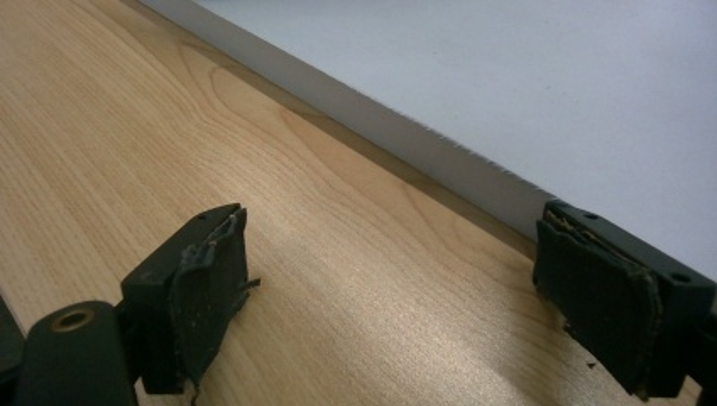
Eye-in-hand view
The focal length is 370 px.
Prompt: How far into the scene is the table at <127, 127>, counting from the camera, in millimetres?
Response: Its depth is about 139 millimetres.

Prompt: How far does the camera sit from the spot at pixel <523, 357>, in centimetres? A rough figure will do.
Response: It's 9 centimetres away.

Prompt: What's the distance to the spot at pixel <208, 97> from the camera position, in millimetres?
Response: Around 148 millimetres.

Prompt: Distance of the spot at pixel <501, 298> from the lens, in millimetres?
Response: The spot at pixel <501, 298> sits about 100 millimetres away.

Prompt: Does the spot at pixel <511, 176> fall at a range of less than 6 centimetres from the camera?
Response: nope

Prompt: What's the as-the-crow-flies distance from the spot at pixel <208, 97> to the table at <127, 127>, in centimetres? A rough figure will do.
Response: 3 centimetres

